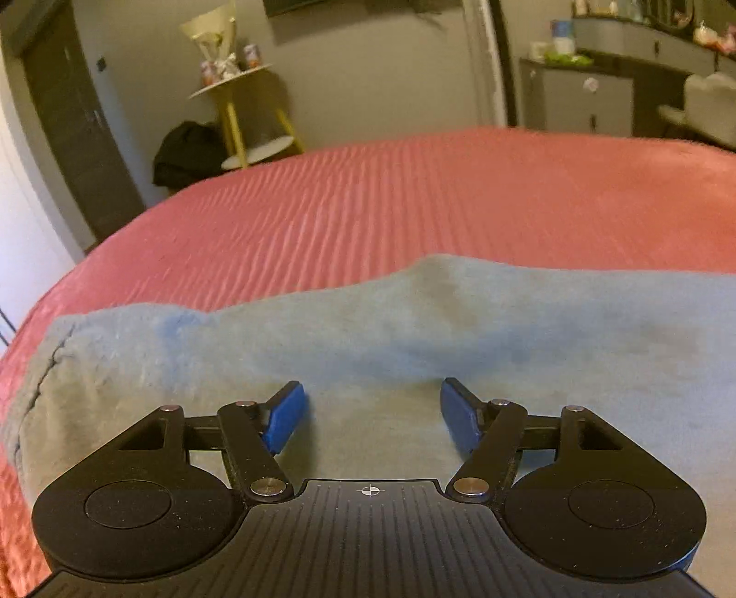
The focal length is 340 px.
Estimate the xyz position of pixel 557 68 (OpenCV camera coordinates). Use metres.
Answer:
(0.741, -0.944, 0.995)

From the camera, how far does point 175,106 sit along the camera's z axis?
1592 millimetres

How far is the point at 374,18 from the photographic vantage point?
1.27 metres

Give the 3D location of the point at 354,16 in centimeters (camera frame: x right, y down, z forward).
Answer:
(-9.8, -143.0, 126.9)

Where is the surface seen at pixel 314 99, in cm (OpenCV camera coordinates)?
(-31.9, -109.2, 159.6)

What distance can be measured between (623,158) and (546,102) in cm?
106.9

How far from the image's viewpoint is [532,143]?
1.256ft

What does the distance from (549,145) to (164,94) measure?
2202 mm

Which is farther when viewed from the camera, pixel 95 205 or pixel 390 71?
pixel 95 205

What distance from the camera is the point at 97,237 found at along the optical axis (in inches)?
78.50

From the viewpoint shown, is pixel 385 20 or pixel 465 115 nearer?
pixel 385 20

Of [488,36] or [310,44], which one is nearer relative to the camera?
[488,36]

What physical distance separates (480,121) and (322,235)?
1.65 metres

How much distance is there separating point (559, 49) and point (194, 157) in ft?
6.24

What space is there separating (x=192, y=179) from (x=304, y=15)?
41.26 inches

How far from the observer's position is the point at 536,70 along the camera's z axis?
1.09 meters

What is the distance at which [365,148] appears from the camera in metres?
0.45

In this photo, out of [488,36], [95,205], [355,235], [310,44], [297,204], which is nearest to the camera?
[355,235]

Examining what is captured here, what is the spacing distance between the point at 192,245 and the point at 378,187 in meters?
0.22

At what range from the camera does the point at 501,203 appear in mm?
281

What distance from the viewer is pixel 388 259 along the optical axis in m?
0.25

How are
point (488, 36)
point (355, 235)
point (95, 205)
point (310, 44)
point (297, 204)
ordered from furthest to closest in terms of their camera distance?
point (95, 205)
point (310, 44)
point (488, 36)
point (297, 204)
point (355, 235)

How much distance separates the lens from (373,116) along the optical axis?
1.63 meters
